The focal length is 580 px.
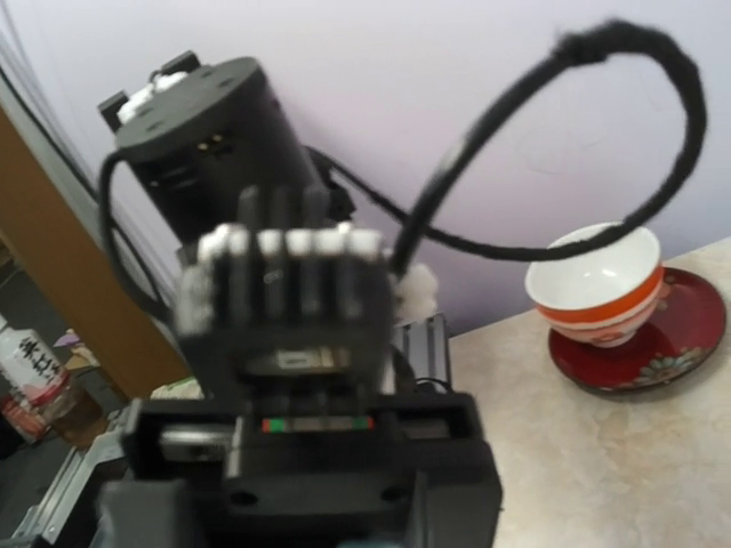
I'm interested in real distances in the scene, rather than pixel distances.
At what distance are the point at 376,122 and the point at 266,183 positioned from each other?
0.404 meters

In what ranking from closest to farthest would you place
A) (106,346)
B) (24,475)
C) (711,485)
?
1. (711,485)
2. (106,346)
3. (24,475)

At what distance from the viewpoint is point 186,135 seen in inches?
6.52

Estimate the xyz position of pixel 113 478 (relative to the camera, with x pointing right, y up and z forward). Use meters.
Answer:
(-0.309, -0.256, 0.676)

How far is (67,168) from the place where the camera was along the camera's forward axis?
1.888 ft

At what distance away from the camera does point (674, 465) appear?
37.7 centimetres

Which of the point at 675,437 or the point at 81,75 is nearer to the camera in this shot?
the point at 675,437

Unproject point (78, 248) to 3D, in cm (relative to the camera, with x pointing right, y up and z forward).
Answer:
(-68.5, 6.4, 133.6)

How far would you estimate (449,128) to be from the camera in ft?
1.846

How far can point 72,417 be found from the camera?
30.74 inches

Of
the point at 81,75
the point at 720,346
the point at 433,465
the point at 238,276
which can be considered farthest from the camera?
the point at 81,75

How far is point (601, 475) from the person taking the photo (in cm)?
40.2

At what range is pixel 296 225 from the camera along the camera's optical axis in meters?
0.090

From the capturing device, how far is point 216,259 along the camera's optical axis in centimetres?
8.6

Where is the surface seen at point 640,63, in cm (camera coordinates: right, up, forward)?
(26.8, 20.2, 50.7)

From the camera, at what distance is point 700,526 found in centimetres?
33.0

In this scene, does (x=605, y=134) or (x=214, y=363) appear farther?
(x=605, y=134)

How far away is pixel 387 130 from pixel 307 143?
82mm

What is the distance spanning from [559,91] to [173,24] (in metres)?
0.380

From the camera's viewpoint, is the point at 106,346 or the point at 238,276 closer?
the point at 238,276

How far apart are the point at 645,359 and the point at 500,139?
0.251m

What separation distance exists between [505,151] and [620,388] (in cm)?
25.9

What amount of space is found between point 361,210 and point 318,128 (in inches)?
3.85
